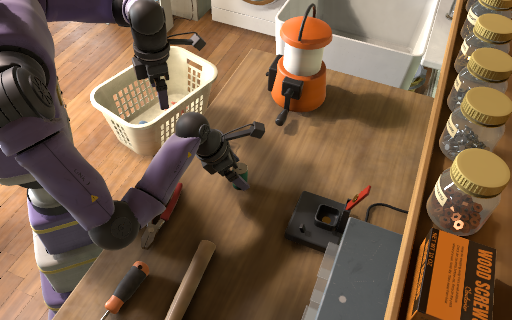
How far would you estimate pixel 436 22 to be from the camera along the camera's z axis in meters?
1.48

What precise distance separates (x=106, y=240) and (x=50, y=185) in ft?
0.40

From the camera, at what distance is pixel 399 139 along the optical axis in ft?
3.64

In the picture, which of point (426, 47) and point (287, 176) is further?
point (426, 47)

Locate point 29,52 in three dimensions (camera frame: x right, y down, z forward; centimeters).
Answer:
(-35.0, -16.6, 68.7)

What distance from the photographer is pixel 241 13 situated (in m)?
2.85

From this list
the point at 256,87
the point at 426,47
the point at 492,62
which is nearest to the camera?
the point at 492,62

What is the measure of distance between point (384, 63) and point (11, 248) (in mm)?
1621

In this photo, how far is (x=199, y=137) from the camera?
80.6 centimetres

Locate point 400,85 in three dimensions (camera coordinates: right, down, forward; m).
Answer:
(0.470, -0.242, 1.445)

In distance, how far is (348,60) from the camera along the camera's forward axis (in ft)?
4.76

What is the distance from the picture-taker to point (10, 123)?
0.62m

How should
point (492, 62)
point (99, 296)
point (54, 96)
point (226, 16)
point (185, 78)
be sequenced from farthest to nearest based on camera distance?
1. point (226, 16)
2. point (185, 78)
3. point (99, 296)
4. point (54, 96)
5. point (492, 62)

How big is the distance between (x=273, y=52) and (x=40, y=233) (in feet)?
6.73

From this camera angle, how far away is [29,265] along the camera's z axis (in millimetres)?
1782

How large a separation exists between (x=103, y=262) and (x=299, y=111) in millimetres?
600

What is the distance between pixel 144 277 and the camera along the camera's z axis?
82.5 centimetres

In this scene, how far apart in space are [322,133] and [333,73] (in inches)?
9.85

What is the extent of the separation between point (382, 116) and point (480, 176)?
0.76 m

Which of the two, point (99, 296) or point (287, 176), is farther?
point (287, 176)

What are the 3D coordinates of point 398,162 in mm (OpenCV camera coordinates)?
(339, 6, 1058)

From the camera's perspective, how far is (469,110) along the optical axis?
491 millimetres

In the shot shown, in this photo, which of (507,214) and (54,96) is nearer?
(507,214)
